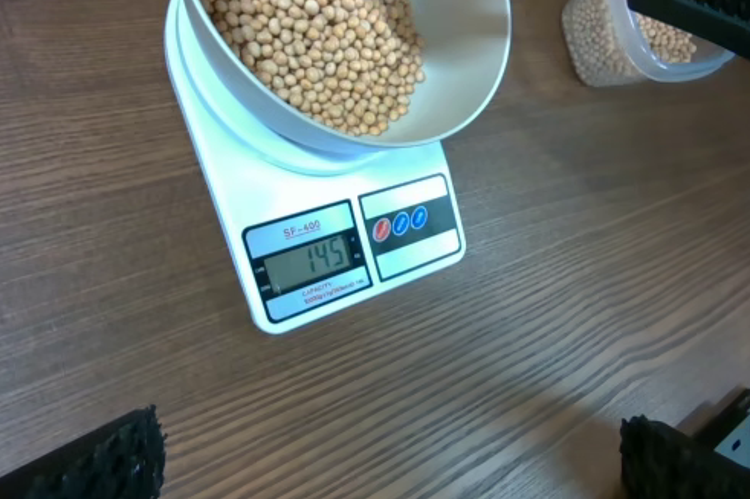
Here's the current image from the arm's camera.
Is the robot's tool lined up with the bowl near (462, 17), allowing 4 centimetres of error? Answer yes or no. No.
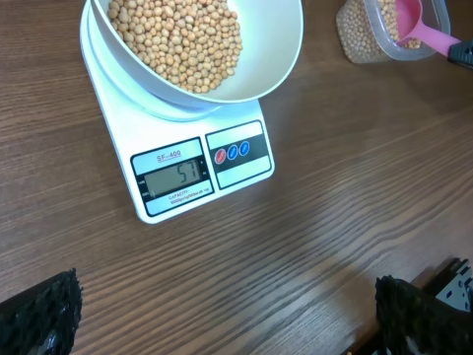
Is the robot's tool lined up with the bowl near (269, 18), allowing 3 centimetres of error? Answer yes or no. No.
